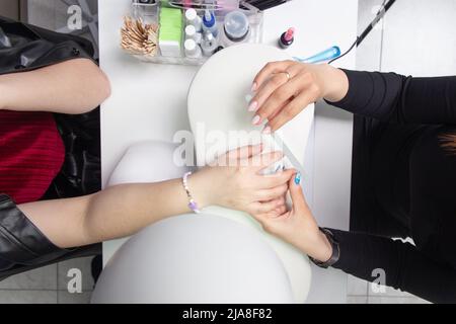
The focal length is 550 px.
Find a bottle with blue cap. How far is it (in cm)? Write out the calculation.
Location: (210, 23)
Edge pixels: (206, 10), (214, 36)
Span in the image = sqrt((214 - 206)^2 + (36 - 10)^2) = 27 px
Physical span ≈ 4.3 cm
Depth = focal length * physical span / span in the image = 550 * 4.3 / 27 = 87.6 cm
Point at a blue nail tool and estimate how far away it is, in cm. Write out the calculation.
Location: (321, 56)
Edge pixels: (295, 60), (339, 52)
Span in the image = sqrt((339 - 295)^2 + (60 - 52)^2) = 45 px
Physical span ≈ 7.6 cm
Depth = focal length * physical span / span in the image = 550 * 7.6 / 45 = 92.9 cm
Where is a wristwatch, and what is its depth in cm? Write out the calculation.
Location: (334, 250)
Edge pixels: (325, 267), (330, 231)
Span in the image = sqrt((330 - 325)^2 + (267 - 231)^2) = 36 px
Physical span ≈ 5.9 cm
Depth = focal length * physical span / span in the image = 550 * 5.9 / 36 = 90.1 cm
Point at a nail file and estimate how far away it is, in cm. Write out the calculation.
Location: (289, 154)
Edge pixels: (274, 134), (304, 174)
Span in the image = sqrt((304 - 274)^2 + (174 - 134)^2) = 50 px
Physical span ≈ 7.9 cm
Depth = focal length * physical span / span in the image = 550 * 7.9 / 50 = 86.9 cm
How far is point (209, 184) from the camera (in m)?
0.79
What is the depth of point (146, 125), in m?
0.95
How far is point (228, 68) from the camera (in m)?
0.83
